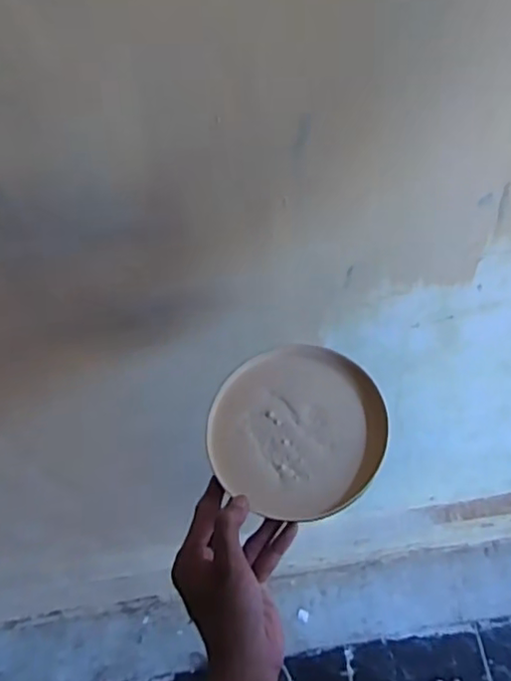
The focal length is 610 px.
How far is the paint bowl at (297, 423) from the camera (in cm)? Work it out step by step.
Edge pixels: (206, 433), (388, 433)
True span ≈ 15.3 cm
Apparent span = 388 - 206 = 182 px
Distance from the camera = focal length × true span / apparent span = 610 × 15.3 / 182 = 51.3 cm
